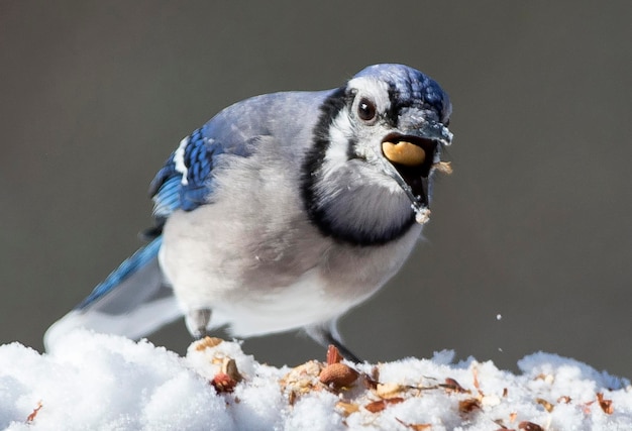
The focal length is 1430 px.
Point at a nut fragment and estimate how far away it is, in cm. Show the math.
Pixel: (404, 153)
Edge pixels: (382, 148), (425, 157)
Apparent size = √((425 - 382)² + (157 - 148)²) = 44 px
True size ≈ 1.2 cm
Depth = focal length × true size / apparent size = 1430 × 1.2 / 44 = 39.0 cm
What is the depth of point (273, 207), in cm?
40.9
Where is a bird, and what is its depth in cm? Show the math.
Pixel: (284, 212)
Edge pixels: (47, 348), (450, 106)
Apparent size = √((450 - 47)² + (348 - 106)²) = 470 px
True size ≈ 13.8 cm
Depth = focal length × true size / apparent size = 1430 × 13.8 / 470 = 42.0 cm
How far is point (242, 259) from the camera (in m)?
0.416
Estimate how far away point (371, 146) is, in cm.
38.4
